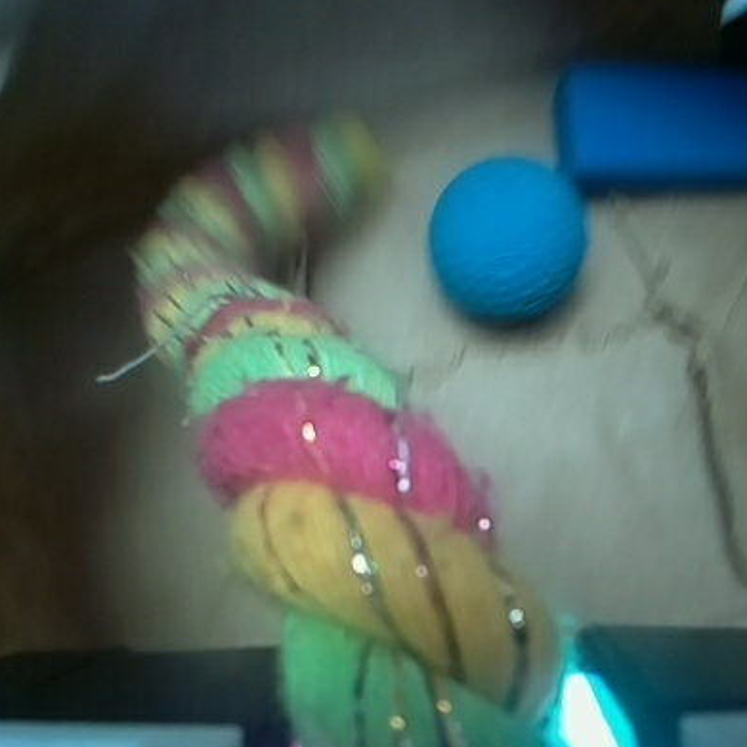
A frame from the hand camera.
- For a two-finger grasp, how wide is the ball seen at (509,224)? Answer in millimeters. Leave out the unit.
= 41
- the depth at the ball seen at (509,224)? Answer in millimeters. Leave out the unit.
= 158
